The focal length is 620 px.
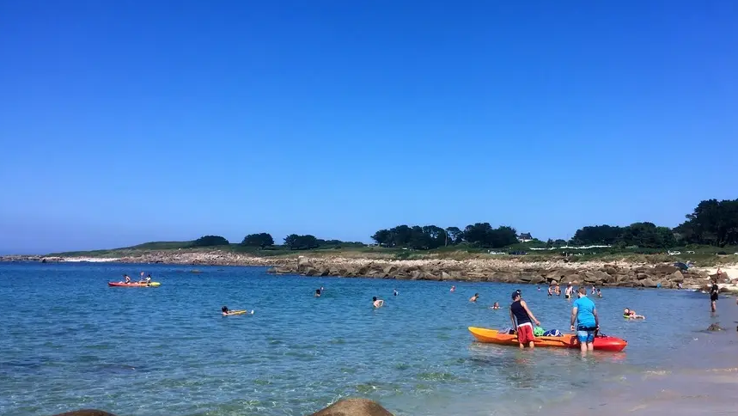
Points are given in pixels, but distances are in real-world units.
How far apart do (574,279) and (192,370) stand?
48.0 m

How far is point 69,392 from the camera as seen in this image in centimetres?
1125

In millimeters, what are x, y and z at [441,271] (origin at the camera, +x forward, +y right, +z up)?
(70146, 8208, -7183)

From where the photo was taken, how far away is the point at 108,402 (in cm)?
1043

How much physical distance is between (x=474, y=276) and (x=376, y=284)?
36.9 feet

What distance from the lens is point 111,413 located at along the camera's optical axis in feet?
30.6

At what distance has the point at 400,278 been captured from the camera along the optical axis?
71742mm

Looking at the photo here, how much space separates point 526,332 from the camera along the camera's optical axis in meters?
16.7

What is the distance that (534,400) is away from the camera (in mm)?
10219

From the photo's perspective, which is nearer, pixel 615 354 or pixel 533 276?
pixel 615 354

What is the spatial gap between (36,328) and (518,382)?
53.1 ft

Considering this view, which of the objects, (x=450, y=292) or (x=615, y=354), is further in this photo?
(x=450, y=292)

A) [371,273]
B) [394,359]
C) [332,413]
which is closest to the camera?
[332,413]

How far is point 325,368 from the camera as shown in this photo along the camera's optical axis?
13.8 meters

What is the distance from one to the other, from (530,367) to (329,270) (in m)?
66.6

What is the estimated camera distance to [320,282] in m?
64.8

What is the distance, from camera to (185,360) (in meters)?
14.7

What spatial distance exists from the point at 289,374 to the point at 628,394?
21.7 ft

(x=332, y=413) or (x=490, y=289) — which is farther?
(x=490, y=289)

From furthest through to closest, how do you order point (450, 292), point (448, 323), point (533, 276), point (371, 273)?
point (371, 273) > point (533, 276) > point (450, 292) > point (448, 323)

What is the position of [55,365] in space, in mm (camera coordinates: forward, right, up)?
(13899, -6749, -3413)

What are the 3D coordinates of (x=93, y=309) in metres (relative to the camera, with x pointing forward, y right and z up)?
(28.74, -12.31, -4.58)

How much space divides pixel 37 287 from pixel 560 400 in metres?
46.5
